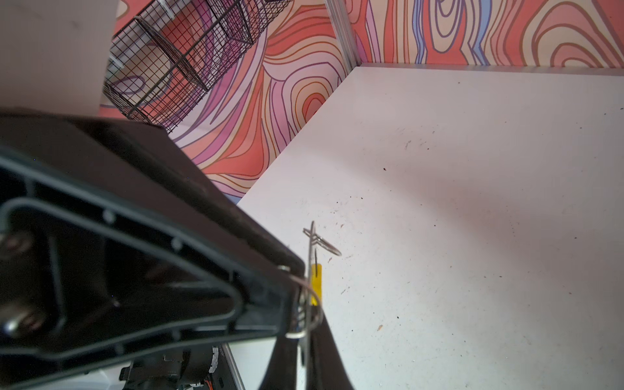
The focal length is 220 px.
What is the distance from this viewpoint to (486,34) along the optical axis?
0.433 m

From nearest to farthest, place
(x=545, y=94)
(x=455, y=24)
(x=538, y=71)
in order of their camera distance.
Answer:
1. (x=545, y=94)
2. (x=538, y=71)
3. (x=455, y=24)

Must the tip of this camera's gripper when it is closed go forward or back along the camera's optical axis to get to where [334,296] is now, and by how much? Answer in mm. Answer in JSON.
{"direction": "forward", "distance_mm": 262}

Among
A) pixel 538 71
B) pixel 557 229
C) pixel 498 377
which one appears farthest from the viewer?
pixel 538 71

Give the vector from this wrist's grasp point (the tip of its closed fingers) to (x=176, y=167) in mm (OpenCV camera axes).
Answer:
(-38, -59, -24)

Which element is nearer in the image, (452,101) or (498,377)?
(498,377)

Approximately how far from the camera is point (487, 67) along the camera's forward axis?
17.90 inches

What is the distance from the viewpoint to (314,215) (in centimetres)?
46.2

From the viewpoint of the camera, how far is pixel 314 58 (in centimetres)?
64.5

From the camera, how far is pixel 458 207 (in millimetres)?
335

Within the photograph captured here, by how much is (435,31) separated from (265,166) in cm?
53.0

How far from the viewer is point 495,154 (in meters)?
0.349

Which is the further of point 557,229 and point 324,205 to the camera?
point 324,205

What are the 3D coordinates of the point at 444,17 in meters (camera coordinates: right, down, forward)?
(0.308, -0.352, 0.463)

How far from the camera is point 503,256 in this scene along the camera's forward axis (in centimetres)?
27.9

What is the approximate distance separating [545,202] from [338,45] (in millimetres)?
618

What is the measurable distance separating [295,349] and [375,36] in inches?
29.12

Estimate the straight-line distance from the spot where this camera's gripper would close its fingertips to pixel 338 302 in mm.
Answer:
285

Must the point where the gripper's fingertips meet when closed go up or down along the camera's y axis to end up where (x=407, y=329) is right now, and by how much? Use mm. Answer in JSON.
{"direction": "down", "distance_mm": 118}

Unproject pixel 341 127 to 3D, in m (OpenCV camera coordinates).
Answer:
(0.108, -0.162, 0.567)

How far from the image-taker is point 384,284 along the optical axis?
1.082 feet

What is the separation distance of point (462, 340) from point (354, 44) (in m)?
0.726

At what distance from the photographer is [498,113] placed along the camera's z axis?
0.382 metres

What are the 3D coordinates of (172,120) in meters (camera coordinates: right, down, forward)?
(-0.288, -0.158, 0.495)

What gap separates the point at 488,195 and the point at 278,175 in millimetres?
436

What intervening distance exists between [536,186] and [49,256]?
46.3 cm

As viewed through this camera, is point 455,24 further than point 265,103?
No
